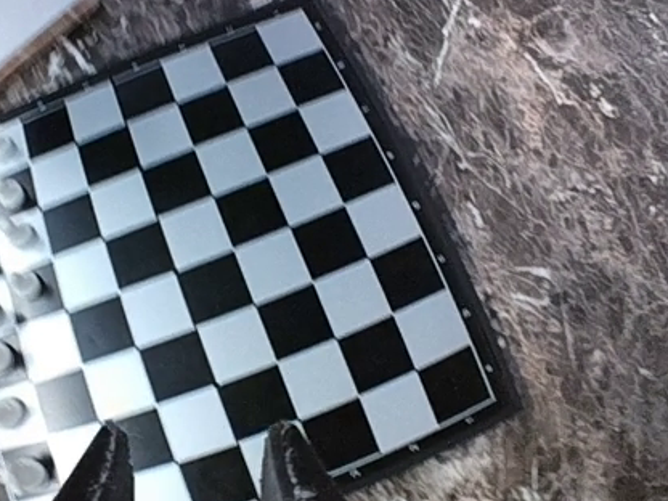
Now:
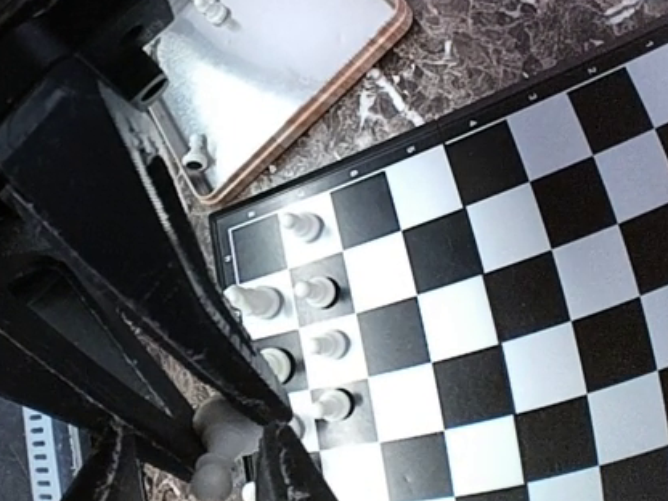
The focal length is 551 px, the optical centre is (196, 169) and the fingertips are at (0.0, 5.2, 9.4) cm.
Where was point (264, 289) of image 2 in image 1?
out of view
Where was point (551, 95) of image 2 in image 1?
[195, 44]
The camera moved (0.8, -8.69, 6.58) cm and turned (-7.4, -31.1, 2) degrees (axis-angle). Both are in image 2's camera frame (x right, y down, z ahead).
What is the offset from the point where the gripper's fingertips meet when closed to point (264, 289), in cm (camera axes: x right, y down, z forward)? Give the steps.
Same point in image 1: out of view, so can't triangulate
Depth ≈ 27.6 cm
Right of the camera = (x - centre x) * depth / focal length = (264 - 196) * 27.6 / 551 = 3.4 cm
Down from the camera = (y - centre y) * depth / focal length = (289 - 169) * 27.6 / 551 = 6.0 cm
Offset = (right, down, depth) - fingertips = (3.4, 6.0, 27.6) - (0.0, 5.2, 9.4) = (3.4, 0.8, 18.2) cm
Between the fingers? no
